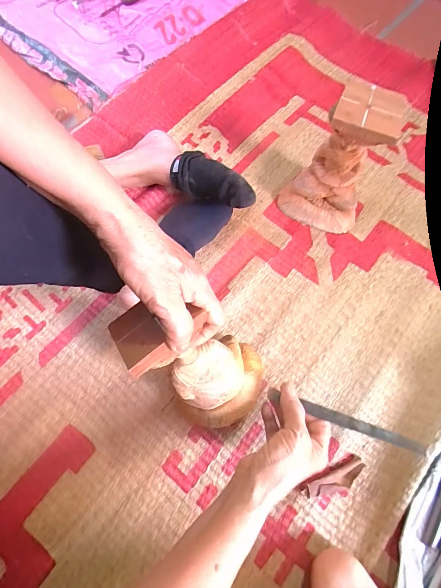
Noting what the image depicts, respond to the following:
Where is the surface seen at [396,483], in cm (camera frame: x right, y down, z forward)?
(20.8, 22.4, 41.6)

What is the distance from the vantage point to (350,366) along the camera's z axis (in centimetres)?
47.7

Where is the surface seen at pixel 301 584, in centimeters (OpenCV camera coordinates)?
(9.0, 32.0, 38.8)

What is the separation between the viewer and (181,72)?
0.633m

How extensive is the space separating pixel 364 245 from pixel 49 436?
1.676 ft

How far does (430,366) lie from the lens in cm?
47.6

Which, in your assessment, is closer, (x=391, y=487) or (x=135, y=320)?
(x=135, y=320)

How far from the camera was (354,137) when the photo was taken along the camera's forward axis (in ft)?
1.368

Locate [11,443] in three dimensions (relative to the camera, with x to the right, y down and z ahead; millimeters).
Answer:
(-252, 181, 425)

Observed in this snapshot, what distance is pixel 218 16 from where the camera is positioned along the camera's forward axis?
68.1cm

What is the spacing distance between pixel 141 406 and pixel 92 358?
0.308 ft

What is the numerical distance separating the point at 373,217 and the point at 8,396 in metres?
0.584

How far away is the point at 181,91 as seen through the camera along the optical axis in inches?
24.43

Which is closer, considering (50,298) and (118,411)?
(118,411)

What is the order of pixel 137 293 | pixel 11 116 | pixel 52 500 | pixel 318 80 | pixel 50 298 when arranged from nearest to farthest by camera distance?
pixel 11 116 → pixel 137 293 → pixel 52 500 → pixel 50 298 → pixel 318 80

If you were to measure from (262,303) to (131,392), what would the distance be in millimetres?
217

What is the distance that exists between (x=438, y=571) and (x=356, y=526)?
95 millimetres

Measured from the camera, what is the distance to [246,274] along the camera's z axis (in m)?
0.516

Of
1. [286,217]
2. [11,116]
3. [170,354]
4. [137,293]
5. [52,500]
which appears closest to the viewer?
[11,116]

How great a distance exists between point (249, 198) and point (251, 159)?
16.5cm

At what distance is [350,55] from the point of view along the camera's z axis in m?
0.686

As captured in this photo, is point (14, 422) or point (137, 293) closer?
point (137, 293)

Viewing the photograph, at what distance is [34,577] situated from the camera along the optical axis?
0.385 meters
